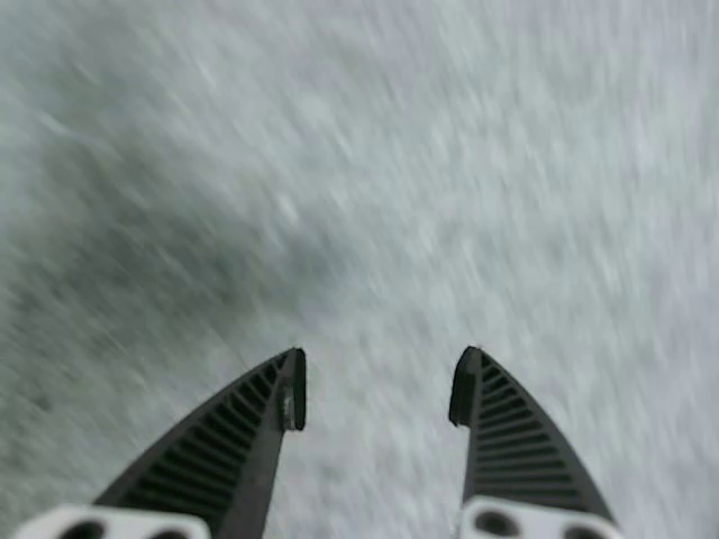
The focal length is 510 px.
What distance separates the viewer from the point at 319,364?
193mm

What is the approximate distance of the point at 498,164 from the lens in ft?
0.67

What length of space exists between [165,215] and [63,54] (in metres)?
0.08

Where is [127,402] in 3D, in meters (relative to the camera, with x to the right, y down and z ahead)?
(-0.084, 0.052, 0.191)

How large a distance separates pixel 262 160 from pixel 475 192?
0.09 metres

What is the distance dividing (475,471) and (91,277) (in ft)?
0.55

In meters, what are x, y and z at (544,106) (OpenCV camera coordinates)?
(0.077, -0.064, 0.206)

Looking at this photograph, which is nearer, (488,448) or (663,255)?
(488,448)

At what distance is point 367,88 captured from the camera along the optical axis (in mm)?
208

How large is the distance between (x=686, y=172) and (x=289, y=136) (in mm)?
159

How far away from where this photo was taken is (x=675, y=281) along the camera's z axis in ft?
0.65

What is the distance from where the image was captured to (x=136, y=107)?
209mm

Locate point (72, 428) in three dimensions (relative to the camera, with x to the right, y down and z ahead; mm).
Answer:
(-103, 61, 189)

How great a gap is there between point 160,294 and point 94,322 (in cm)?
2.7

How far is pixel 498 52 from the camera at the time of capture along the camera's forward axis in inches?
8.23

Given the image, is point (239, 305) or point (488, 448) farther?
point (239, 305)

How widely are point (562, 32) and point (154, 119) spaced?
6.71 inches

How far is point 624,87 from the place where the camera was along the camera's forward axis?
20.7 centimetres

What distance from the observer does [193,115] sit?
208 mm

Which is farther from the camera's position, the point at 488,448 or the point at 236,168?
the point at 236,168

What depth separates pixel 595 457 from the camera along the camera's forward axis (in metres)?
0.19
